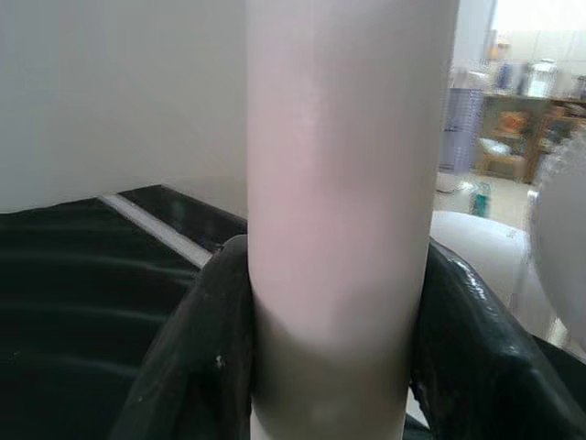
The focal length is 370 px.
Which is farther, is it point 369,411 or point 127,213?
point 127,213

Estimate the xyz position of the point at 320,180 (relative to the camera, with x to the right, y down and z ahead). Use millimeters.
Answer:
(4, -5, 57)

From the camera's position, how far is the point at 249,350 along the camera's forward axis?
0.218 ft

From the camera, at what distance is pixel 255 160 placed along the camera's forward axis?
2.54 inches

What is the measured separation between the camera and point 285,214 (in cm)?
6.0

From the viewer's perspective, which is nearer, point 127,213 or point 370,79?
point 370,79

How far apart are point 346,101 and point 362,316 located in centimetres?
3.5

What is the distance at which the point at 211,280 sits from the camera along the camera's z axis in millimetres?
66

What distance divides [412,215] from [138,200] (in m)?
0.55

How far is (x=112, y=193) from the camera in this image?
21.07 inches

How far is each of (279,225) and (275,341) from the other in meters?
0.02

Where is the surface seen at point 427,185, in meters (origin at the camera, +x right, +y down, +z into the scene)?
(0.022, -0.005, 0.062)

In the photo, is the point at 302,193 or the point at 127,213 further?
the point at 127,213

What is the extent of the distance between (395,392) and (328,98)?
56mm

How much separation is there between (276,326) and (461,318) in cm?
3.1

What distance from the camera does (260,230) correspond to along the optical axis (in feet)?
0.21

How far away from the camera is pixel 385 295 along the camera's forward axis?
0.06 meters

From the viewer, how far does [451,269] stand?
68mm

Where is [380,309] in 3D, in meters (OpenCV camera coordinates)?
(0.015, 0.016, 0.062)

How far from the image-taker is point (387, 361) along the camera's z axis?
67mm

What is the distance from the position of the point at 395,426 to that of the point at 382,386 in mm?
14
